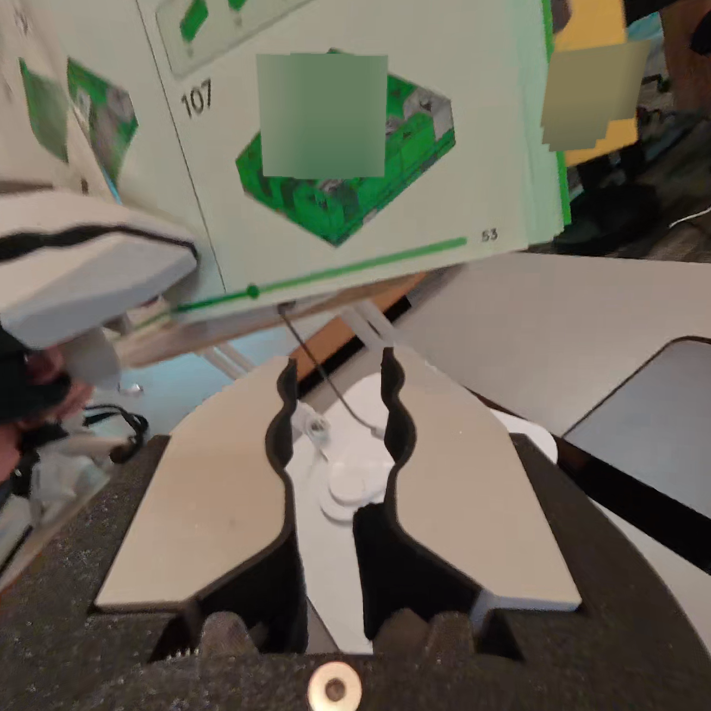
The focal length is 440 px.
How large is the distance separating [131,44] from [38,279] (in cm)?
7.6

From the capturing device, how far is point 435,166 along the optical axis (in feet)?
0.365

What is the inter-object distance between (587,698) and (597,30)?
0.406 ft

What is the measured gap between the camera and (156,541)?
68 millimetres

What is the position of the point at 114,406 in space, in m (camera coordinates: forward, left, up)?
(0.516, 0.292, -0.064)

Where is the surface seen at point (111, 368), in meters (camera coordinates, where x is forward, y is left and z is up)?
(0.164, 0.094, -0.006)

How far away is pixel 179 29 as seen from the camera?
0.419 feet

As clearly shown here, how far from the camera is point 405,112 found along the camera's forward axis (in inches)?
4.33

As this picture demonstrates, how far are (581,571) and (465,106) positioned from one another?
9.8cm

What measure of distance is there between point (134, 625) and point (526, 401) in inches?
10.82

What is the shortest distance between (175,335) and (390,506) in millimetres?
157

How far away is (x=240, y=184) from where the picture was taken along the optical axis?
13.5cm

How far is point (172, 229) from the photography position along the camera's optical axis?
0.142m

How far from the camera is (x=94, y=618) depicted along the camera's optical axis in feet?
0.187

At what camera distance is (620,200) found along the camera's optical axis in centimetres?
175.8

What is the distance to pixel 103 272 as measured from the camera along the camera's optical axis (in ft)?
0.422

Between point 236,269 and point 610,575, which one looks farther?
point 236,269

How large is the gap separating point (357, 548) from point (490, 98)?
0.239 meters

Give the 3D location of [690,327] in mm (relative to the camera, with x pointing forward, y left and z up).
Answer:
(264, -195, 15)

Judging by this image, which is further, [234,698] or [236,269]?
[236,269]
